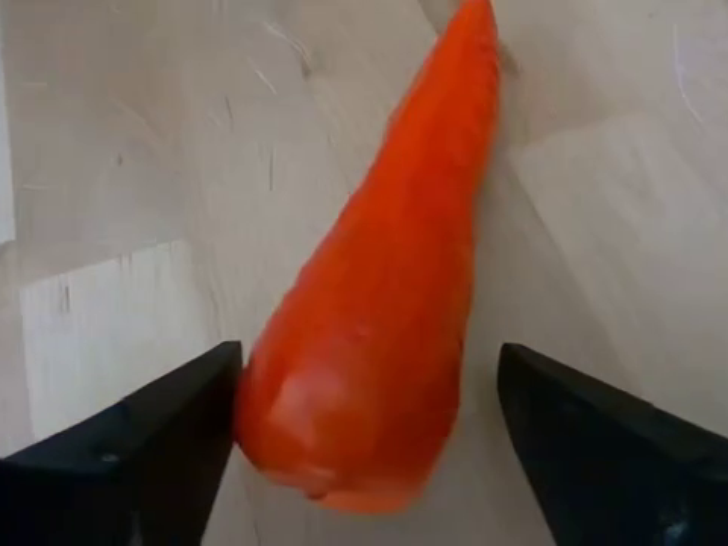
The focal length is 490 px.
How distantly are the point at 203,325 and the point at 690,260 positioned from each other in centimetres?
12.9

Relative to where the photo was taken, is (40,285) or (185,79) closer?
(40,285)

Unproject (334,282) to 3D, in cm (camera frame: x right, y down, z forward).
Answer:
(-0.6, 0.2, 9.0)

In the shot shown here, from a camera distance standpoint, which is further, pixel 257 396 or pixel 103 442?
pixel 257 396

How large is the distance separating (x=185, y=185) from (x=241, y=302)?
42 millimetres

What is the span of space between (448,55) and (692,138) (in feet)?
0.259

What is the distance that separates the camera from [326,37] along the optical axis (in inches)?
6.57

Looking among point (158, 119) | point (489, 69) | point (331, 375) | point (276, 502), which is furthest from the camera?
point (158, 119)

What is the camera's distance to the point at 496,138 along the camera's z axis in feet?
0.491

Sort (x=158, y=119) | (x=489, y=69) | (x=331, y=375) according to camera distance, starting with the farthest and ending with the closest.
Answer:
1. (x=158, y=119)
2. (x=489, y=69)
3. (x=331, y=375)

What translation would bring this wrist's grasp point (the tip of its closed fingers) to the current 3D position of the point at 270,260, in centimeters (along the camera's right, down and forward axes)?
(-2.8, -2.4, 2.3)

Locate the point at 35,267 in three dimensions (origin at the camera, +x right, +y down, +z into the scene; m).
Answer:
(-0.093, -0.002, 0.132)

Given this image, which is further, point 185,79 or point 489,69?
point 185,79

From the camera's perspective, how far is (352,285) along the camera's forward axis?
3.53 inches

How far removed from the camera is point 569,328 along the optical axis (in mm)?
127

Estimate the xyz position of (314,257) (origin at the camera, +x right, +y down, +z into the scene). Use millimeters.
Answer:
(-10, -3, 99)

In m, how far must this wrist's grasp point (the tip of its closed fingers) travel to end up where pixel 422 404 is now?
0.025

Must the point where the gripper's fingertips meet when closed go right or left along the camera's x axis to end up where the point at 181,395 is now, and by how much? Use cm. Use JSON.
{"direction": "left", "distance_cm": 3.1}

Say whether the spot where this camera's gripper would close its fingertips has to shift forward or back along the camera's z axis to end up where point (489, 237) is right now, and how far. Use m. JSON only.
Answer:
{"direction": "forward", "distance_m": 0.027}

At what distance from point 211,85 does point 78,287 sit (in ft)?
0.252

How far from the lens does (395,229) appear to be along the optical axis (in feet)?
0.321

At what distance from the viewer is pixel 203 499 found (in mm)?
81

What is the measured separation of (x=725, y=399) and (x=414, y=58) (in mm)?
129

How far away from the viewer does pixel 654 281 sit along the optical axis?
13.2 centimetres

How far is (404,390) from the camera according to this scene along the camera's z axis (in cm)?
8.4

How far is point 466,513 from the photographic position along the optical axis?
109 millimetres

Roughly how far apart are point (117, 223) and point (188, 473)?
3.53 inches
